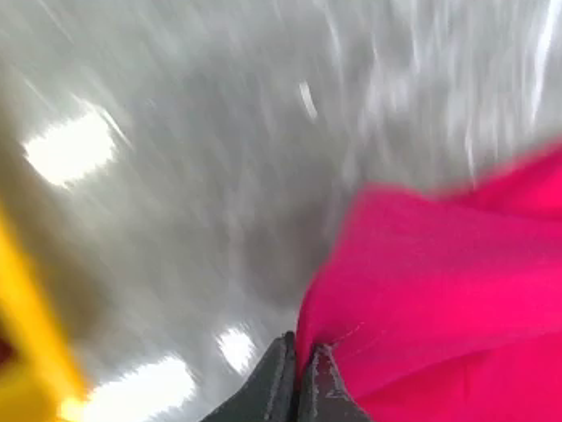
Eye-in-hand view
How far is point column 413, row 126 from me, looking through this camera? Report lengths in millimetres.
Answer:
About 308mm.
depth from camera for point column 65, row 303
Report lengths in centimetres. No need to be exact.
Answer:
Point column 65, row 303 sits about 28cm away.
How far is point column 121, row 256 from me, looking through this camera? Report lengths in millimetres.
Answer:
287mm, roughly.
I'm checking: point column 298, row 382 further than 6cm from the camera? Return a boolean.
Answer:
true
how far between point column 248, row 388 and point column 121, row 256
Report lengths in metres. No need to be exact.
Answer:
Around 0.19m.
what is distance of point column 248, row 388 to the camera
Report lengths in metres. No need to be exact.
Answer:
0.11m, roughly.
